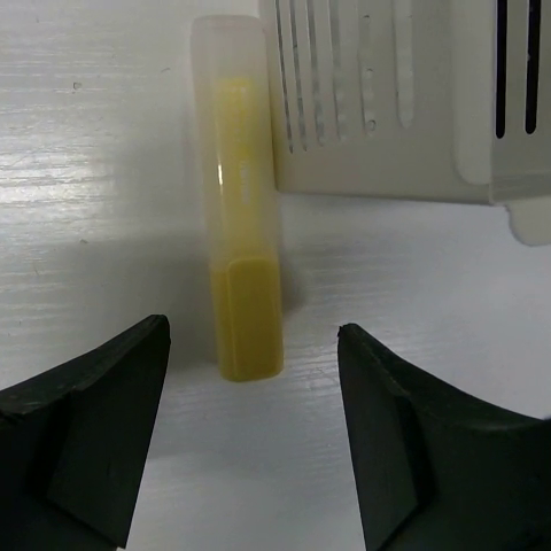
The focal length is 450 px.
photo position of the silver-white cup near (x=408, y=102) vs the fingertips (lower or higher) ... higher
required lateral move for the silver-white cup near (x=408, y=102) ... right
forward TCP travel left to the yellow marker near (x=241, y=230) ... 1 inch
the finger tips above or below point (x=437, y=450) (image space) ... above
